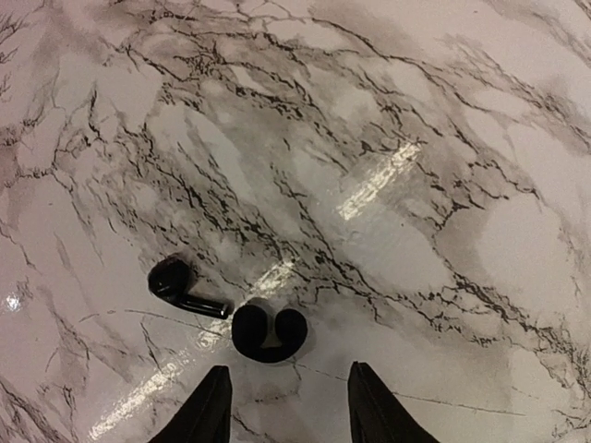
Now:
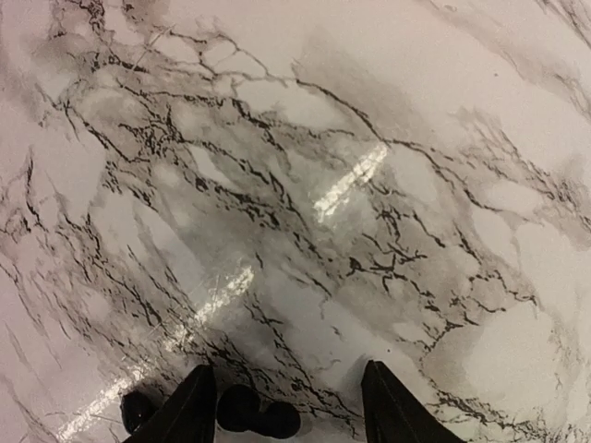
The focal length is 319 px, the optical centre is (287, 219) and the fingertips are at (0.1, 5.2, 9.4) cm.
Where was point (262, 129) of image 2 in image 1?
[287, 51]
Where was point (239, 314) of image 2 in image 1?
[270, 189]
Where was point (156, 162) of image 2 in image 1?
[204, 79]
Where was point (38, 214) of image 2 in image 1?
[98, 131]
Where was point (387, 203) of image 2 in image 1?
[389, 100]
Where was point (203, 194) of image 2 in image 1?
[242, 98]
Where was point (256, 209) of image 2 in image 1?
[284, 106]
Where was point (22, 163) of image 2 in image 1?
[86, 95]
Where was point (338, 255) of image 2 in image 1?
[351, 139]
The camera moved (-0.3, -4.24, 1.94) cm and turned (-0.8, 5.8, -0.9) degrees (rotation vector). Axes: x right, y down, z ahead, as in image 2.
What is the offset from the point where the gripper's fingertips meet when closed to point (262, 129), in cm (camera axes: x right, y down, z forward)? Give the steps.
In image 1: (287, 51)
Lens distortion: too large to triangulate
Depth by eye ≈ 9.8 cm
Right of the camera = (x - centre x) × depth / focal length = (262 - 287) × 9.8 / 319 = -0.8 cm
Down from the camera = (y - centre y) × depth / focal length = (129 - 219) × 9.8 / 319 = -2.8 cm
Offset = (right, down, depth) - fingertips = (-0.8, -2.8, 9.8) - (0.1, 5.2, 9.4) = (-0.9, -8.0, 0.4) cm
Between the fingers? no
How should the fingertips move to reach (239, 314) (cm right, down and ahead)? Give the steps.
In image 1: (270, 189)
Lens distortion: small
With the camera's turn undone = (270, 189) rotated by (0.8, -5.8, 0.9) degrees = (238, 184)
Disparity in y = 184 - 314 = -130 px
Pixels from centre = 184 - 219 = -35 px
Depth = (focal length × move down - pixels from centre × move ahead) / disparity = (319 × (-4.24) - (-35) × 1.94) / (-130) = (-1352.56 - (-67.9)) / (-130) = -1284.66 / (-130) = 9.9 cm
Right of the camera = (x - centre x) × depth / focal length = (239 - 287) × 9.9 / 319 = -1.5 cm
Down from the camera = (y - centre y) × depth / focal length = (314 - 219) × 9.9 / 319 = 2.9 cm
Offset = (right, down, depth) - fingertips = (-1.5, 2.9, 9.9) - (0.1, 5.2, 9.4) = (-1.6, -2.3, 0.5) cm
Between the fingers? maybe
